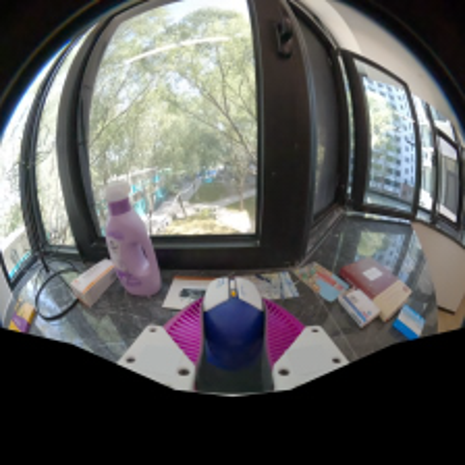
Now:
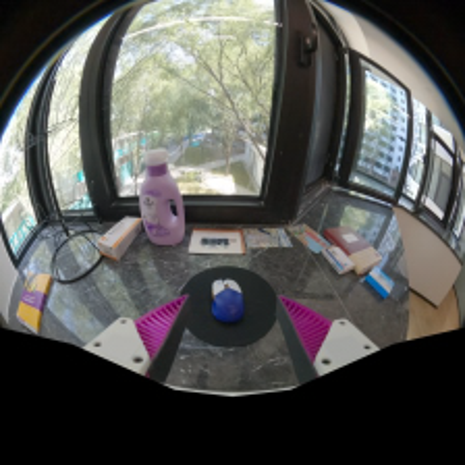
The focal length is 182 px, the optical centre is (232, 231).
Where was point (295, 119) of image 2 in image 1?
[287, 126]
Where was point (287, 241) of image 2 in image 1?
[292, 289]
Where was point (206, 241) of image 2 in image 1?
[186, 293]
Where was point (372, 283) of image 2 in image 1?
[401, 328]
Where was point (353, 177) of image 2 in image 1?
[367, 198]
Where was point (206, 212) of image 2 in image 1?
[189, 257]
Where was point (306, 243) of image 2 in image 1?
[317, 290]
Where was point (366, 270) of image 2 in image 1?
[394, 314]
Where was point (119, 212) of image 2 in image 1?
[99, 253]
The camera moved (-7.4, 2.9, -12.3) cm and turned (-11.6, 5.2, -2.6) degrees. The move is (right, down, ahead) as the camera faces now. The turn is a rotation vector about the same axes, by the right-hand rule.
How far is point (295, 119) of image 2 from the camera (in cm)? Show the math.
Match in image 1: (287, 126)
Lens distortion: too large to triangulate
Depth by eye ~ 40.5 cm
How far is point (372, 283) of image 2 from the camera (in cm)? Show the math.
Match in image 1: (401, 328)
Lens distortion: too large to triangulate
Depth by eye ~ 41.0 cm
